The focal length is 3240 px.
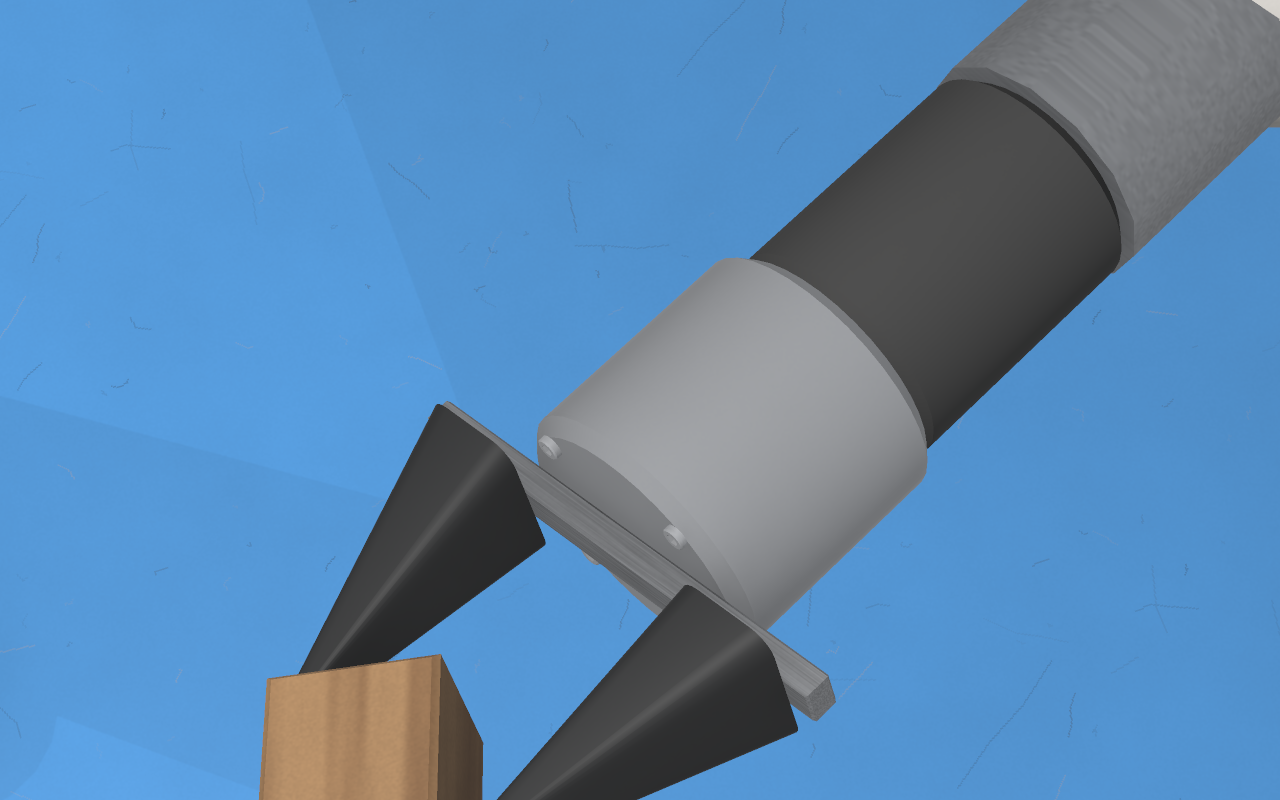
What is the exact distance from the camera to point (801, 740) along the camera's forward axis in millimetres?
718

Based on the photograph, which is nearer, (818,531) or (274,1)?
(818,531)

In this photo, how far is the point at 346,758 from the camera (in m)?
0.569

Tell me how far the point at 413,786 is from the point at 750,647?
0.208 feet

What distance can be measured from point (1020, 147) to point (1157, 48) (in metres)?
0.035

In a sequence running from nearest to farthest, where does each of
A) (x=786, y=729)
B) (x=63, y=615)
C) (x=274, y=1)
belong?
(x=786, y=729)
(x=63, y=615)
(x=274, y=1)

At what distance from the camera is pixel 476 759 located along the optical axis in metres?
0.596

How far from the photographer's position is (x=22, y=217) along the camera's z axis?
2.518ft

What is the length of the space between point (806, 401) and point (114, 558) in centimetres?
21.2

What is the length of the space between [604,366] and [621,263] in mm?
159

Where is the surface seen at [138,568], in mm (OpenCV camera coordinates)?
(-114, 38, 734)

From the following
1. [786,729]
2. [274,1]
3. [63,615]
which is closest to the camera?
[786,729]

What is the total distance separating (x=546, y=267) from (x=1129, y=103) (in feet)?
0.608

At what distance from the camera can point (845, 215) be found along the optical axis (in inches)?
24.07

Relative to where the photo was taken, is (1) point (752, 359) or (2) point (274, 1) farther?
(2) point (274, 1)

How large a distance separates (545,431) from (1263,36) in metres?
0.162

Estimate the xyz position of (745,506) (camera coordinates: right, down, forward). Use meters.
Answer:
(0.019, 0.019, 0.583)

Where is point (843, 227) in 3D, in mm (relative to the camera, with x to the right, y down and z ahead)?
(38, -32, 609)

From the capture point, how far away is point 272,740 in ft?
1.887

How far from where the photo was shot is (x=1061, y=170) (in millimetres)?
615

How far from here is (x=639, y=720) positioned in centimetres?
56.7

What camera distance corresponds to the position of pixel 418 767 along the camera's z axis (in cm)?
56.5
